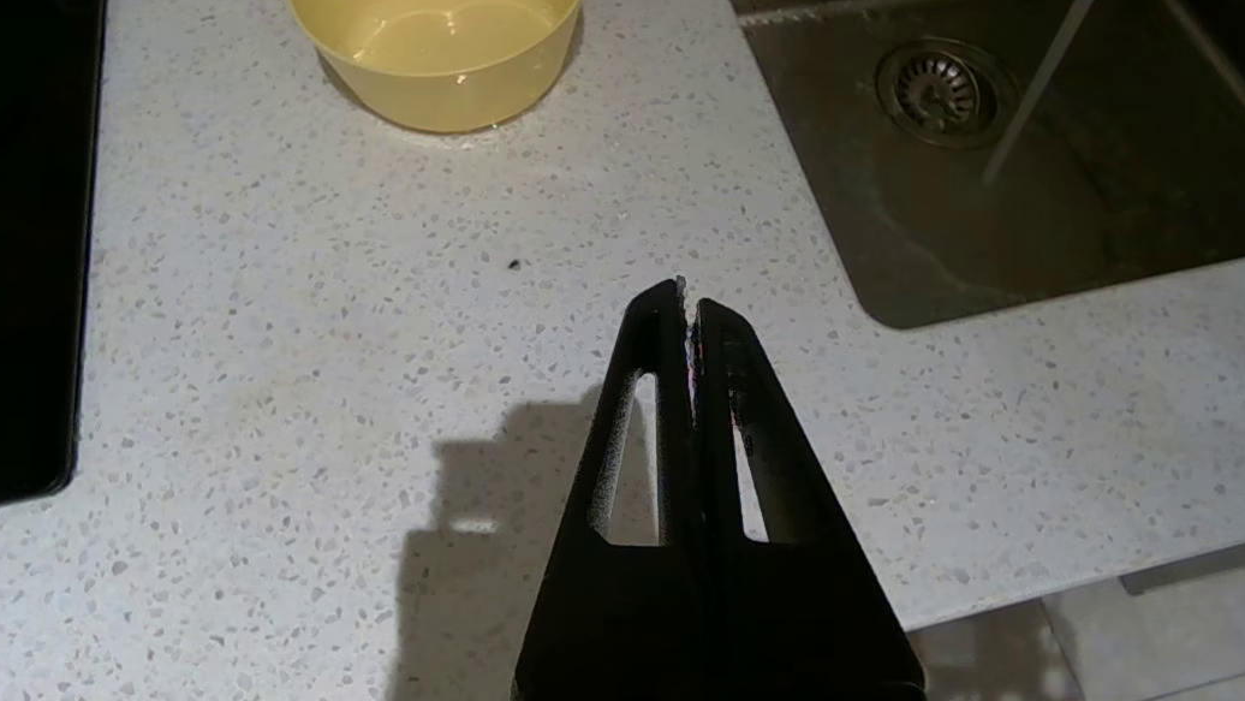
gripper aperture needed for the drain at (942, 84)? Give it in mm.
109
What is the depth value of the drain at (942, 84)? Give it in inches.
24.3
